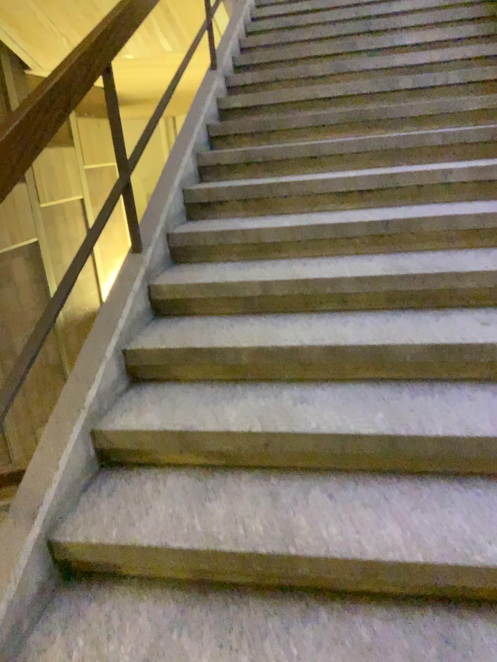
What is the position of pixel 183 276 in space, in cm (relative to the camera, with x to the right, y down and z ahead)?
(-27, -22, 225)

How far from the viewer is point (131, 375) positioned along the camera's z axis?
205 centimetres

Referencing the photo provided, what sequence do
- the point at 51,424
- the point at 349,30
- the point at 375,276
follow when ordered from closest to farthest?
the point at 51,424, the point at 375,276, the point at 349,30

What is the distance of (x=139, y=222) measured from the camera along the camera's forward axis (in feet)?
8.06

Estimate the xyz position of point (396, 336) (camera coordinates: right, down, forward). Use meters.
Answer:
(0.50, 0.02, 1.87)

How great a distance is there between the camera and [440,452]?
5.32 feet

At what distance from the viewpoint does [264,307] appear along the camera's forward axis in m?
2.20

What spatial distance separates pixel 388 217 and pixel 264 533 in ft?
5.00

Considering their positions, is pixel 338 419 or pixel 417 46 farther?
pixel 417 46

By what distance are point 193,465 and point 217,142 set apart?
82.6 inches

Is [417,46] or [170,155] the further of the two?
[417,46]

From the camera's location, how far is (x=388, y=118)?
3138mm

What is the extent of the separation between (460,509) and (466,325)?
2.23 ft

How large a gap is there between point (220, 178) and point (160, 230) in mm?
564

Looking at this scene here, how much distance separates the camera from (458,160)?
108 inches

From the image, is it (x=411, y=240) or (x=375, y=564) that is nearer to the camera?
(x=375, y=564)

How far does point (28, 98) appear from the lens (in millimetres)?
1581

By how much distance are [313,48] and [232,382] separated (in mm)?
2926

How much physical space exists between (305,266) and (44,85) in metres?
1.11

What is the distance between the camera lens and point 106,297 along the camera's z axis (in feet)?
6.86

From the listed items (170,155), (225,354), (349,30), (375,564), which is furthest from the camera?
(349,30)

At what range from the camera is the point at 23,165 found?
1.49m

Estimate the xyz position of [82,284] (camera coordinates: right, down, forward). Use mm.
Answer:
(-624, -175, 2061)
